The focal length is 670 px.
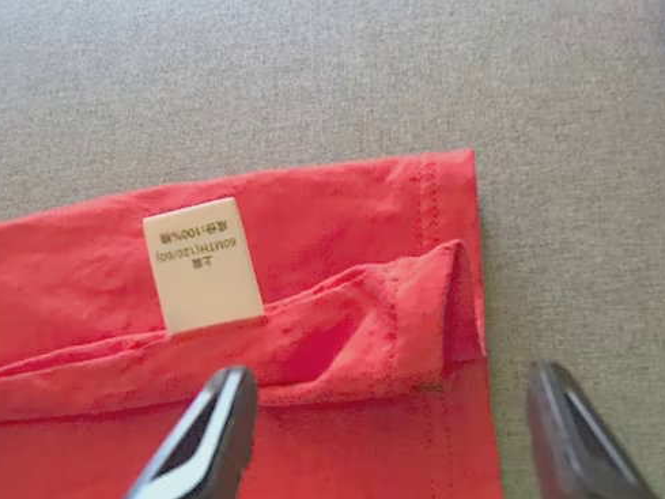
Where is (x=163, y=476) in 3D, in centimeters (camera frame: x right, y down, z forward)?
(-2.1, 2.8, 8.5)

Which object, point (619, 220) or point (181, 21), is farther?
point (181, 21)

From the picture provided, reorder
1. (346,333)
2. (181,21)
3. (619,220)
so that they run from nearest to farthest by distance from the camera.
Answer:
(346,333)
(619,220)
(181,21)

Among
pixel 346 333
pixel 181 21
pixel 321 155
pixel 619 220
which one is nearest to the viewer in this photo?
pixel 346 333

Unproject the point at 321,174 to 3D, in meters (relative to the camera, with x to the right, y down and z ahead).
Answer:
(-0.003, -0.023, 0.213)

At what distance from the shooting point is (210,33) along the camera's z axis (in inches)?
12.26

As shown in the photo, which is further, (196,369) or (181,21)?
(181,21)

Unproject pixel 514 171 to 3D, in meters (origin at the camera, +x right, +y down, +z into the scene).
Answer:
(0.061, -0.026, 0.222)

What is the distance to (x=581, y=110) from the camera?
22.7 centimetres

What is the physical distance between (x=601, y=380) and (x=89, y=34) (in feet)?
0.936

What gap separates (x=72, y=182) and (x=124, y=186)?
0.084 ft

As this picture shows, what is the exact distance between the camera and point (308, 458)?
0.186 m

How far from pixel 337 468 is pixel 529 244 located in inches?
3.49

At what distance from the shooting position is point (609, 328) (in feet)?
0.614

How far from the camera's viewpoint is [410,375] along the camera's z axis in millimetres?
156

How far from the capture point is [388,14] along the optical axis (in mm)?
284

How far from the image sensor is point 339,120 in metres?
0.258

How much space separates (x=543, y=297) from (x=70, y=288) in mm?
147

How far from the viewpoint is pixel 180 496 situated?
8.2 centimetres

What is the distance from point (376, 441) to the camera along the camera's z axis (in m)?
0.184

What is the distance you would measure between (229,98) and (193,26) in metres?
0.058

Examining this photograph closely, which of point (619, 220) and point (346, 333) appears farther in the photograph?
point (619, 220)

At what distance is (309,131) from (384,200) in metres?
0.067
